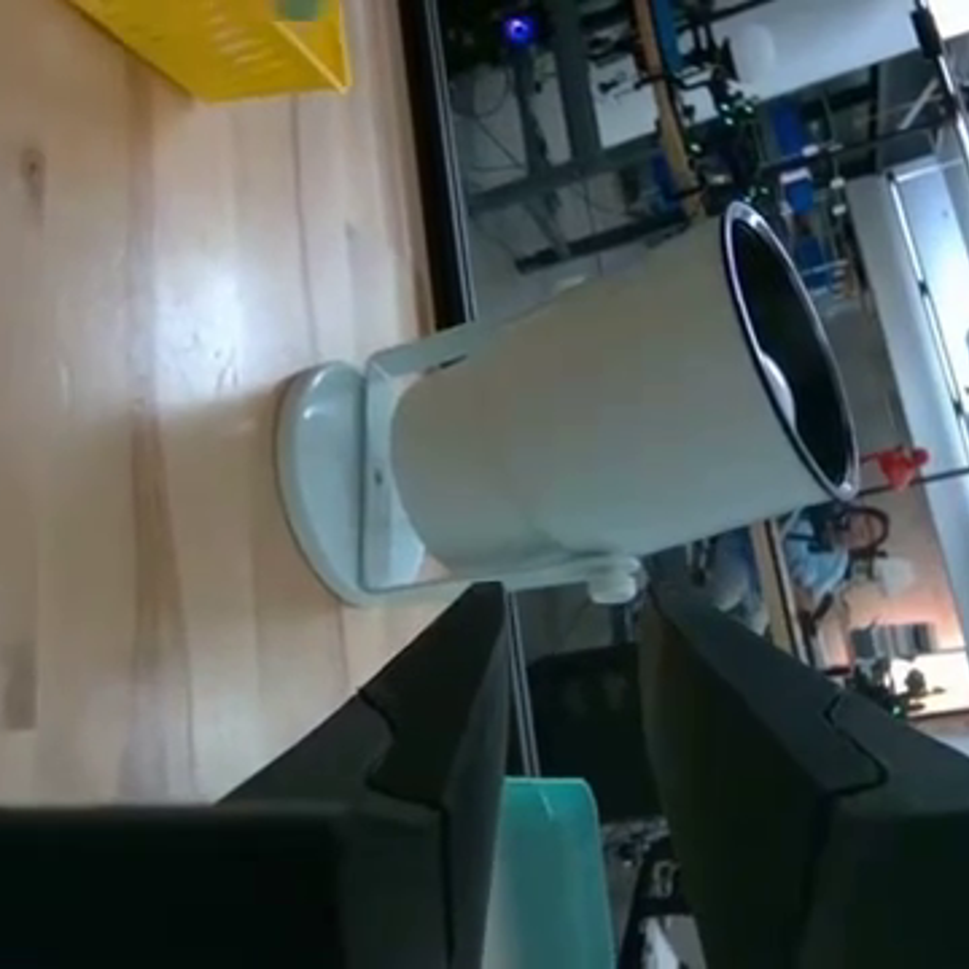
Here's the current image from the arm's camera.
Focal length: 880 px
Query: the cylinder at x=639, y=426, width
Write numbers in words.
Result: ten centimetres
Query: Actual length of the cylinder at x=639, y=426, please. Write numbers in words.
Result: eighteen centimetres
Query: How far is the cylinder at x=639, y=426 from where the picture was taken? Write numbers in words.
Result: twenty-eight centimetres
